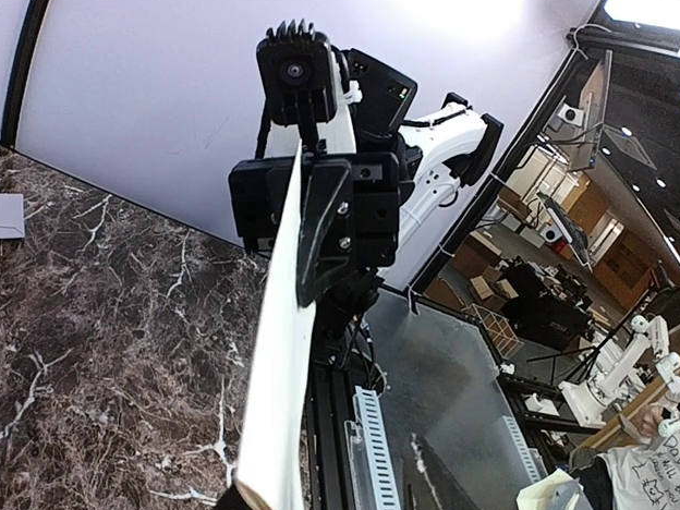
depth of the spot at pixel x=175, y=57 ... 56.7 centimeters
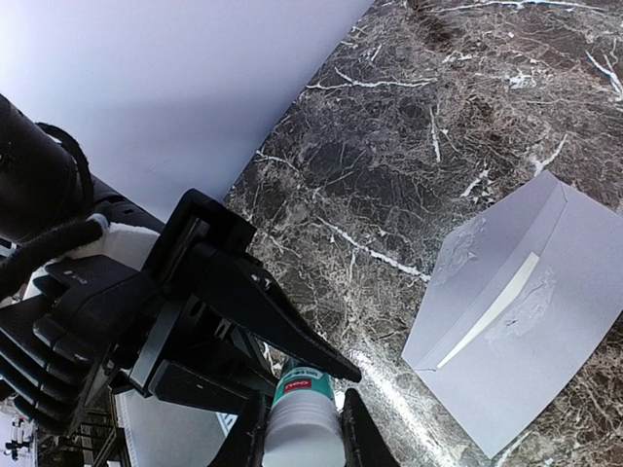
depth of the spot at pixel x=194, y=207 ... 13.4 centimeters
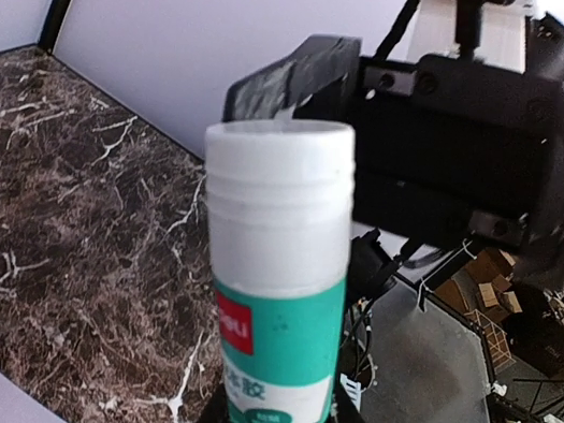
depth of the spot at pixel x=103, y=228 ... 42.9 centimeters
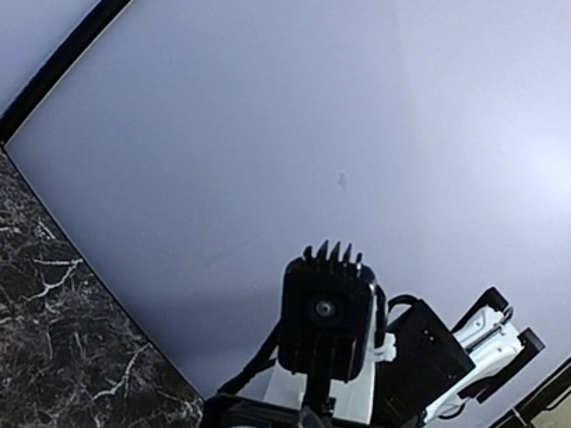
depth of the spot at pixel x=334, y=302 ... 18.9 centimeters
